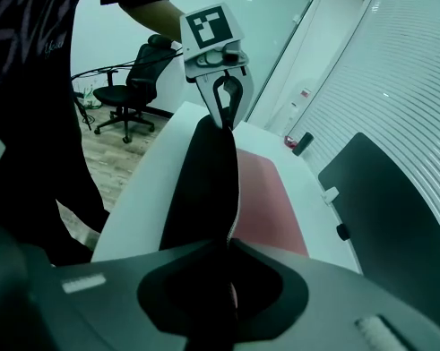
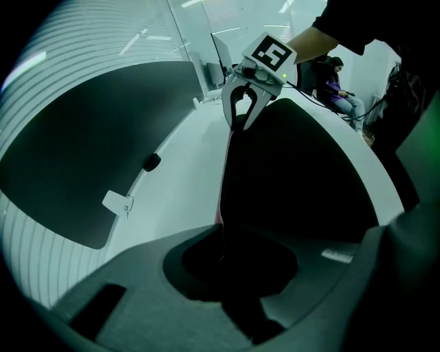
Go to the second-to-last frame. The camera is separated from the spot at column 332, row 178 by 15.6 inches.
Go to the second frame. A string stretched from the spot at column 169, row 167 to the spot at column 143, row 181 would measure 3.1 inches.
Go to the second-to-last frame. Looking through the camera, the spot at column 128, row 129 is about 57.8 inches away.
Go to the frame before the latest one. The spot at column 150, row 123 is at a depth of 61.4 inches.
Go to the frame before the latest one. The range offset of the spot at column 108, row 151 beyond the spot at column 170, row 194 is 36.3 inches.
